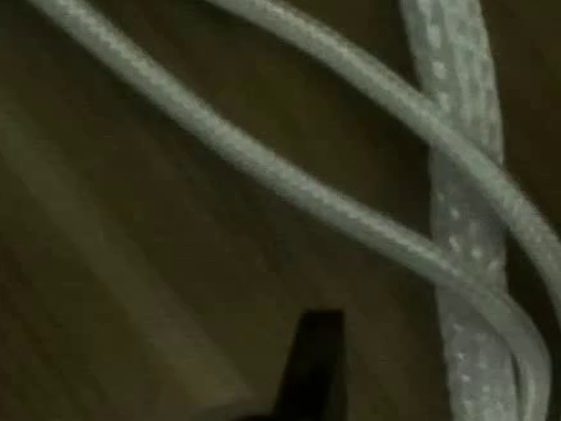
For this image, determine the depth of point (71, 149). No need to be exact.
8in.
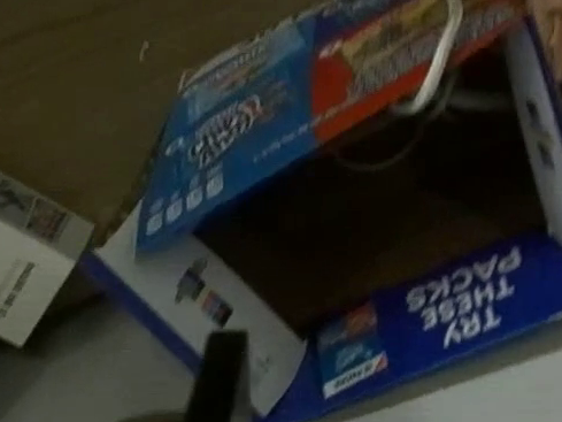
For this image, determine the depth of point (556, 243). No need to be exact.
19in.
